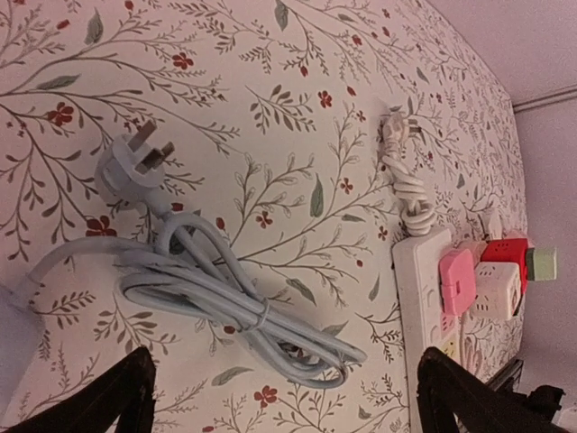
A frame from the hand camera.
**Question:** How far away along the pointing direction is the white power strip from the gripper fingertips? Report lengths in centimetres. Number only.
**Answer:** 13.5

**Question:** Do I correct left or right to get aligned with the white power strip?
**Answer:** right

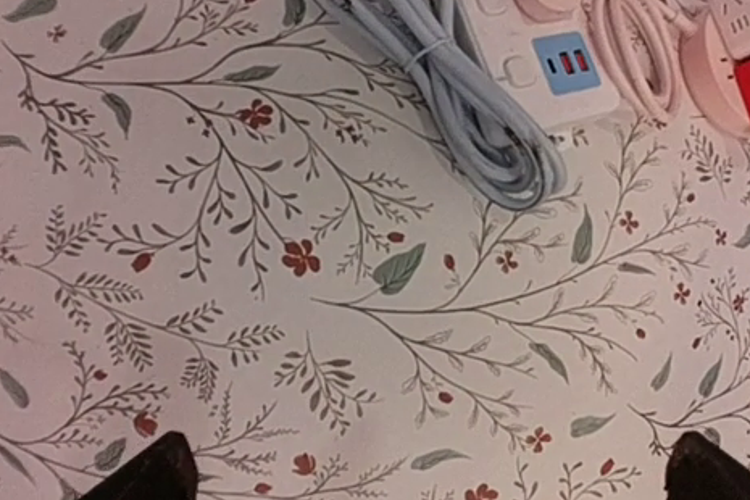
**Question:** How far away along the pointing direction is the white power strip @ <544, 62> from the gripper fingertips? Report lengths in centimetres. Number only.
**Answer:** 22.1

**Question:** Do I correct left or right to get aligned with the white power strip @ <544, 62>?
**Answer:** right

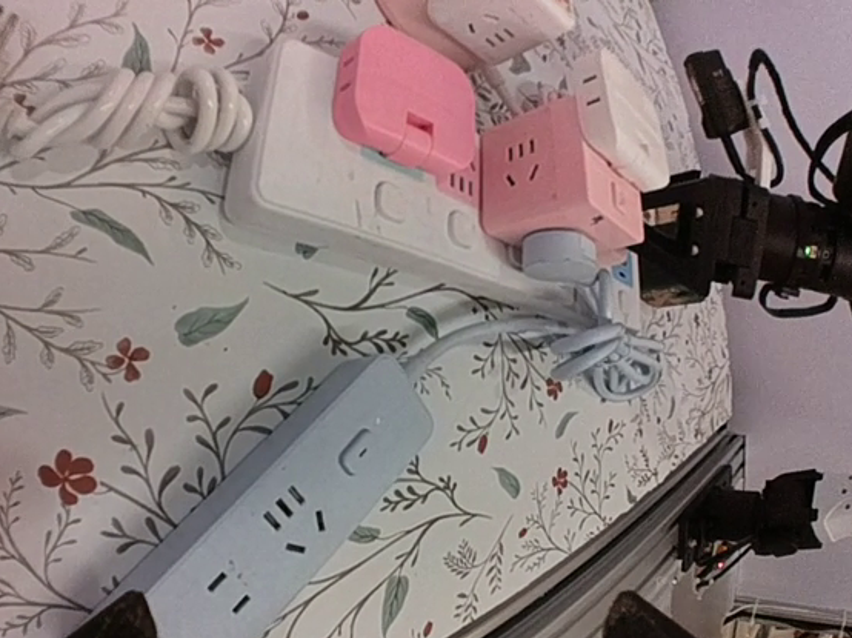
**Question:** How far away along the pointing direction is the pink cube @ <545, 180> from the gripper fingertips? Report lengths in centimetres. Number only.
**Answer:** 16.7

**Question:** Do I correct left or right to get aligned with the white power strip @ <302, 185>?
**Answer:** left

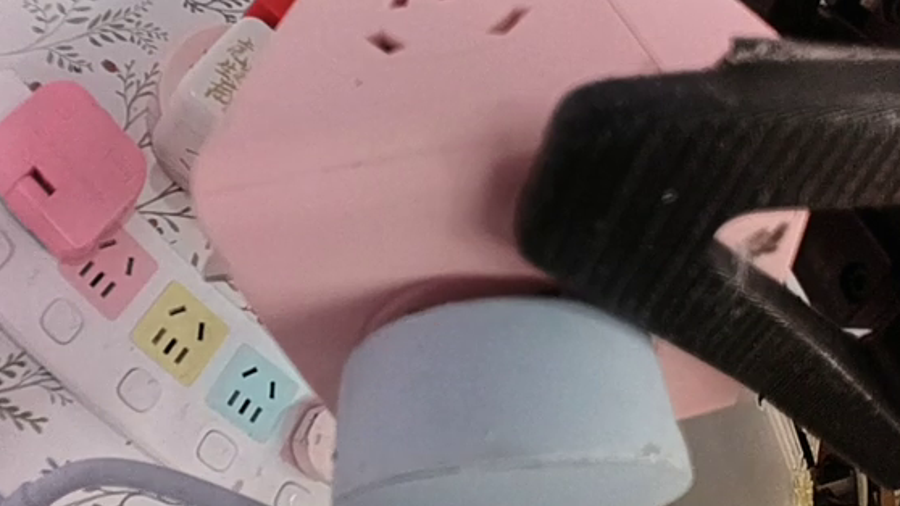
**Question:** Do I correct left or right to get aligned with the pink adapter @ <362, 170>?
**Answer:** left

